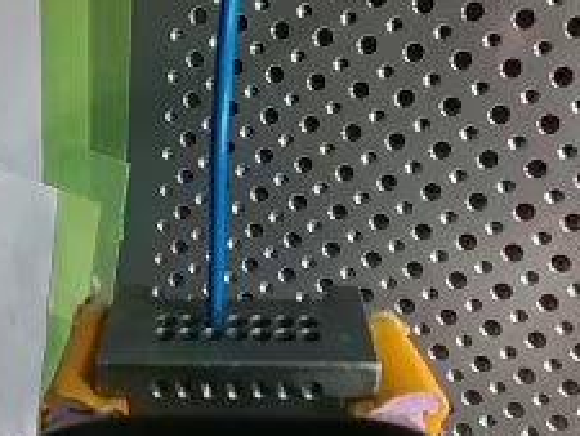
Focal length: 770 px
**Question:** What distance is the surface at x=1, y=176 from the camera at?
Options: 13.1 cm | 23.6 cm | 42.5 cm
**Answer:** 42.5 cm

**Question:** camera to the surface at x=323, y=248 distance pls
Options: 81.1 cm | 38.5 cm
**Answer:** 38.5 cm

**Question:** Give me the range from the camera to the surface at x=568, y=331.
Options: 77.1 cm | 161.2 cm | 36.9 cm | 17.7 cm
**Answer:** 36.9 cm

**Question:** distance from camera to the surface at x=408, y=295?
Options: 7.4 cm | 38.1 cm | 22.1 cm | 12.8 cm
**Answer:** 38.1 cm

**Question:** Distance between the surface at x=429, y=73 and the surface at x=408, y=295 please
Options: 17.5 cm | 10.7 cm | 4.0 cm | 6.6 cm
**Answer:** 10.7 cm

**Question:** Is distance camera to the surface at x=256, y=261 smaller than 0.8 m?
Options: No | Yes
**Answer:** Yes

